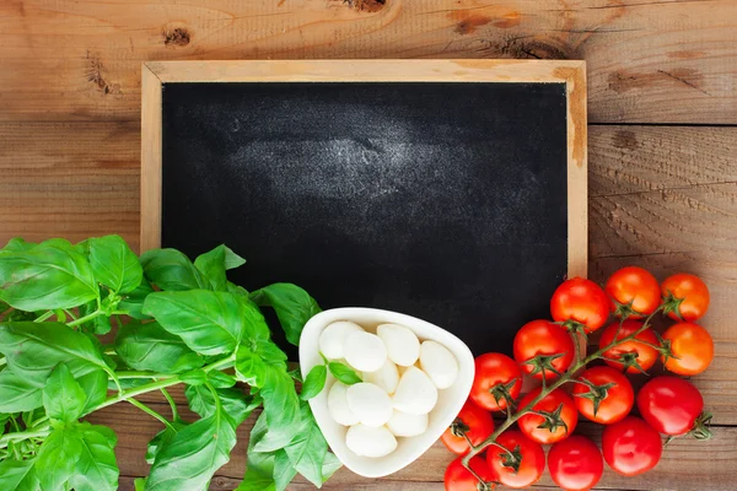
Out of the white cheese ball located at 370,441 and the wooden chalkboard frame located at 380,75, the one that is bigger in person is the wooden chalkboard frame.
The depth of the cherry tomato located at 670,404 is 69.4 cm.
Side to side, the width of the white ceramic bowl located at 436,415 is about 10.9 cm.
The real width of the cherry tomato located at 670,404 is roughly 4.4 cm.
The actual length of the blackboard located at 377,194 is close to 28.8 cm.
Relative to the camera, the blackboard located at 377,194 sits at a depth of 72.5 cm.
